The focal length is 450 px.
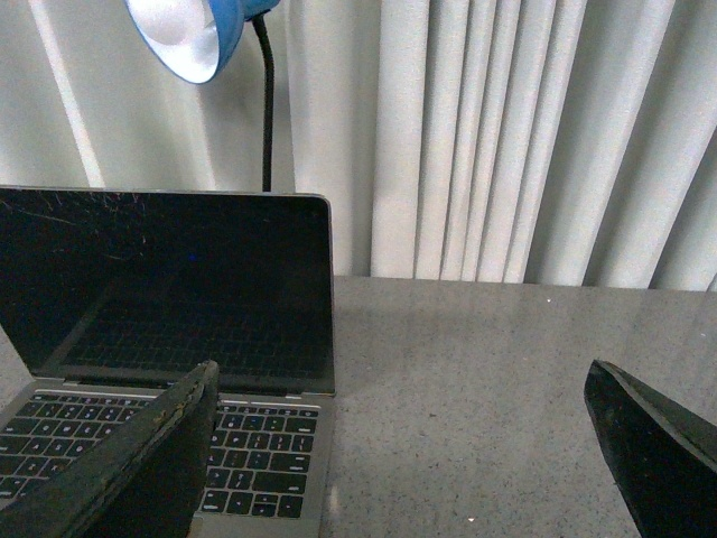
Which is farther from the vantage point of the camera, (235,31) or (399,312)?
(399,312)

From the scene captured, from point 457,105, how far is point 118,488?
50.5cm

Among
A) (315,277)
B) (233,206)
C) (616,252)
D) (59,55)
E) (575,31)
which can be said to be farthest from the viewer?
(616,252)

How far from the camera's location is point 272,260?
339 millimetres

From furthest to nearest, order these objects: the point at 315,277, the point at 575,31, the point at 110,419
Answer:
the point at 575,31 > the point at 110,419 > the point at 315,277

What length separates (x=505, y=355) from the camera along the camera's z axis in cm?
49.5

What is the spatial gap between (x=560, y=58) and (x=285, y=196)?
0.349m

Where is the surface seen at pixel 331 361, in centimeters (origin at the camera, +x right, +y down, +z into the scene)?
(-2.5, 7.9, 40.2)

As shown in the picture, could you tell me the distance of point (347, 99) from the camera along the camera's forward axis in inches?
20.43

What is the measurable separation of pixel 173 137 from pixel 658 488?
65.4 cm

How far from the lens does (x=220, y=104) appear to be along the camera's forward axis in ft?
1.727

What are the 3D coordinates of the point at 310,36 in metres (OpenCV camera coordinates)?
(-0.051, -0.250, 0.467)

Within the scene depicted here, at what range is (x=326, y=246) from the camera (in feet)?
1.076

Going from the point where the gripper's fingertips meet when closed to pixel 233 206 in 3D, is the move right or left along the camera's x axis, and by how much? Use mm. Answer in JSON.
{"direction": "left", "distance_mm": 96}

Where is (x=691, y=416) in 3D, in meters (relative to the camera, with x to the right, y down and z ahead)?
(0.059, 0.025, 0.079)

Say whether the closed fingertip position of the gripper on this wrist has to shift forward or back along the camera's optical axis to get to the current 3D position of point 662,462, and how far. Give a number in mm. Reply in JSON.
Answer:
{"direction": "back", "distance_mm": 23}

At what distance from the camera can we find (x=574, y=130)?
1.771 ft

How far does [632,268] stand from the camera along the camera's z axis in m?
0.614

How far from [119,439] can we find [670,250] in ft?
2.364

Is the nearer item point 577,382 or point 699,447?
point 699,447

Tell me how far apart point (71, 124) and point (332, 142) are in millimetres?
335

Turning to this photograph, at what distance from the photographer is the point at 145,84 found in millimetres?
557

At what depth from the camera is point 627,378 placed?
0.090 meters

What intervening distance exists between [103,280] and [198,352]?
101 millimetres

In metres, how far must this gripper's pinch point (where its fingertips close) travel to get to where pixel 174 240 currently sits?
0.279

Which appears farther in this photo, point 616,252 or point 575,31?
point 616,252

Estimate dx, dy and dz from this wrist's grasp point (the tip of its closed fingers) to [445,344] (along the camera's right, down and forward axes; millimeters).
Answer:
(91, 58, 410)
